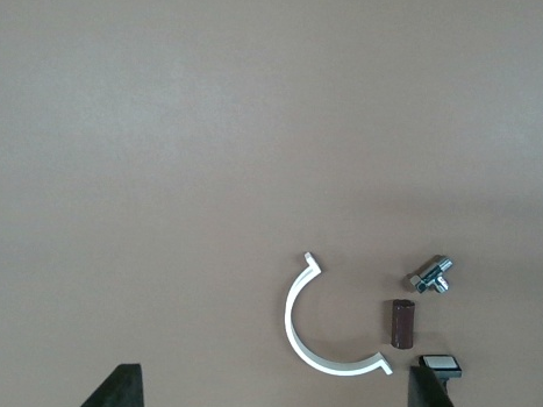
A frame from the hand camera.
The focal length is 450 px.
[request] Estimate the distance from the camera to the surface at <440, 69>.
a: 56.2cm b: 34.9cm
[reply] a
[request] Please determine how far apart the surface at <261, 107> and the surface at <301, 254> are.
a: 38.6cm b: 19.8cm
[reply] b
[request] Range to the surface at <261, 107>?
a: 36.7cm b: 23.1cm c: 58.1cm
[reply] c
[request] i need the depth for the surface at <44, 28>
a: 14.2cm b: 28.8cm c: 7.0cm d: 58.6cm
[reply] d
